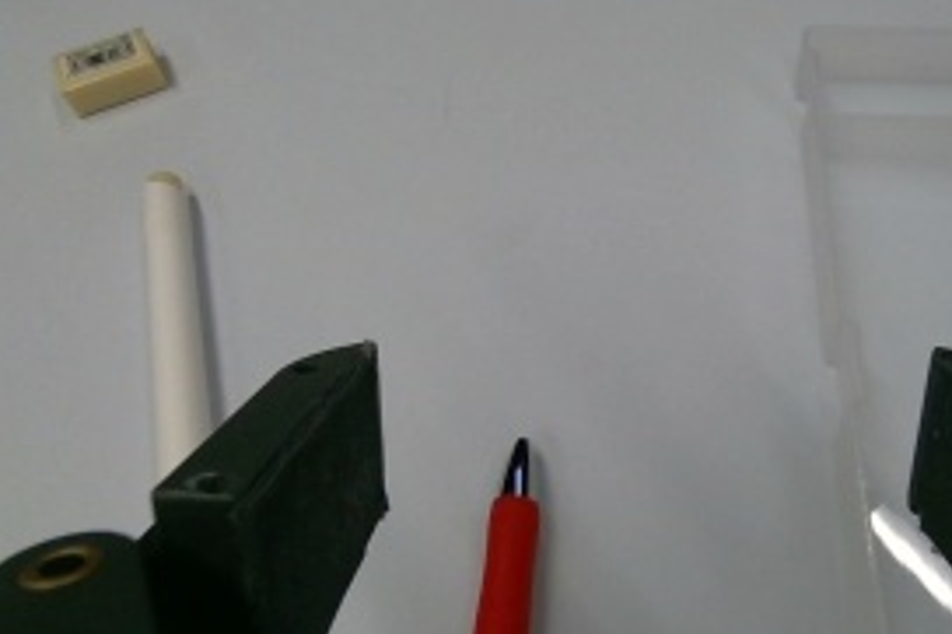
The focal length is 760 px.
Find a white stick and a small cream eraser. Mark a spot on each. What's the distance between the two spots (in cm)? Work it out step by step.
White stick: pixel (173, 306), depth: about 20.8 cm
Small cream eraser: pixel (106, 71), depth: about 26.3 cm
Offset across the image: about 9.9 cm
Depth offset = 26.3 - 20.8 = 5.5 cm
Total distance = sqrt(offset across the image^2 + depth offset^2) = sqrt(9.9^2 + 5.5^2) = 11.3 cm
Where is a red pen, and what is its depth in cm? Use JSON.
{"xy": [505, 611], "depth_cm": 15.7}
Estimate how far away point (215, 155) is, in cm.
25.4
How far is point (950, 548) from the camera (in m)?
0.091
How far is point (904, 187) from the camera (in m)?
0.229
